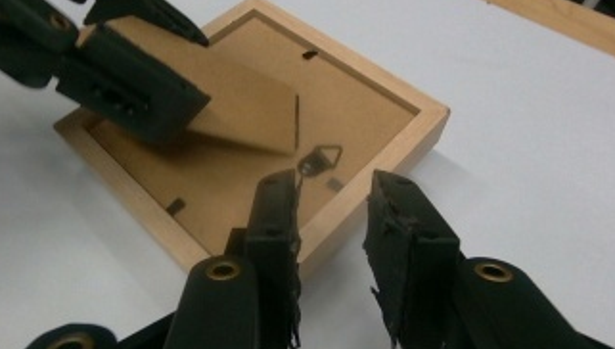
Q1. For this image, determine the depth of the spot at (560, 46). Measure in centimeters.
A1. 29.1

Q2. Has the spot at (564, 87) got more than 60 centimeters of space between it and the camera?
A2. No

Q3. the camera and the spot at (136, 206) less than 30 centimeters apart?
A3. Yes

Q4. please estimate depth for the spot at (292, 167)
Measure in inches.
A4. 6.7

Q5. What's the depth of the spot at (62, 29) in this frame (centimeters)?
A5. 10.4

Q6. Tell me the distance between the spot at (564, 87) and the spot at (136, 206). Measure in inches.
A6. 10.1

